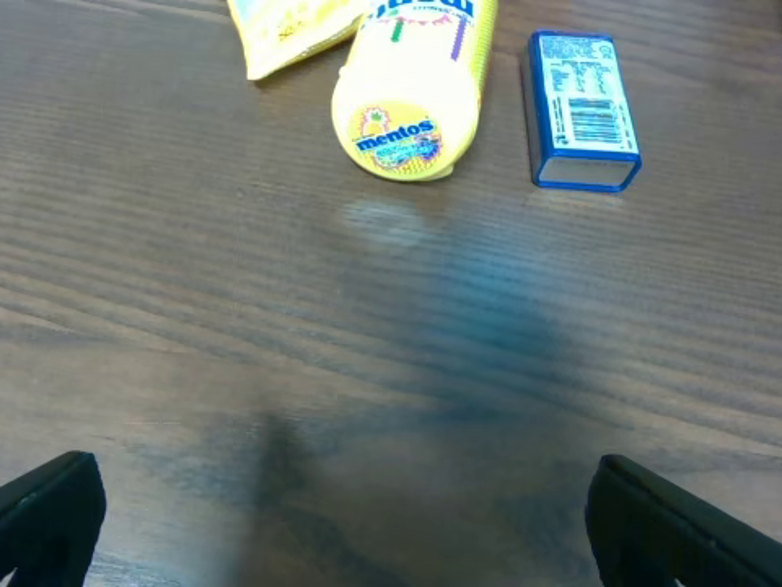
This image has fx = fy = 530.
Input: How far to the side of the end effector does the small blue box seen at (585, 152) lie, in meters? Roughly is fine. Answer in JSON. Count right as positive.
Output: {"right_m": 0.10}
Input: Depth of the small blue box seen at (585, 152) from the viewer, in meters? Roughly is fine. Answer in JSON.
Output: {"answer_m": 0.21}
